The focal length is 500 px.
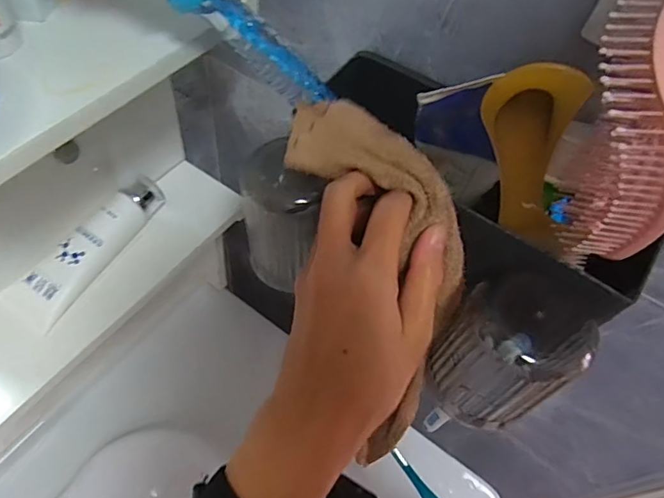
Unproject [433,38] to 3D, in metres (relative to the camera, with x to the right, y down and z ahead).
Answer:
(0.063, -0.136, 0.334)

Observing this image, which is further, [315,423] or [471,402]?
[471,402]

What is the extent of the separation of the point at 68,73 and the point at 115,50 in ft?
0.100

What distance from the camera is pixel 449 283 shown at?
12.05 inches

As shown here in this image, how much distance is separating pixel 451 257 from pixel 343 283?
0.283ft

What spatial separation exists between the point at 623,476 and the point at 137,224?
1.728 ft

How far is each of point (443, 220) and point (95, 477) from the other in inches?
20.26

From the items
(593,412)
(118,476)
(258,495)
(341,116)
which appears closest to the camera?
(258,495)

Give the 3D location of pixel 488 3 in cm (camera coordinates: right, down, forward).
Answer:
(8.8, -14.0, 29.9)

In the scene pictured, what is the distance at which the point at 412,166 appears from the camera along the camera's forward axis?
0.930 feet

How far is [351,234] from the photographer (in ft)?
0.884

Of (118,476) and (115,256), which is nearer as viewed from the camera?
(115,256)

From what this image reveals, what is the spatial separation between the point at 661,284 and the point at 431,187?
0.611 feet

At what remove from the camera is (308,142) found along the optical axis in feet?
0.974

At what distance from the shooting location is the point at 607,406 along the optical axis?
0.469 metres

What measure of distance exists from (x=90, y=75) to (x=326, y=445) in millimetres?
233

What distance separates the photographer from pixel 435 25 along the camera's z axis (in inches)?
12.90

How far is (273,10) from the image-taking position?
0.395m

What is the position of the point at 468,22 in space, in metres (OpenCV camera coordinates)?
(0.080, -0.136, 0.313)

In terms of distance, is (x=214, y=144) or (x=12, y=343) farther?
(x=214, y=144)

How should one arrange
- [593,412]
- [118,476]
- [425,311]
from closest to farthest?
[425,311], [593,412], [118,476]

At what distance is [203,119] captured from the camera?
526mm

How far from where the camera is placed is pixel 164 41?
28.5cm
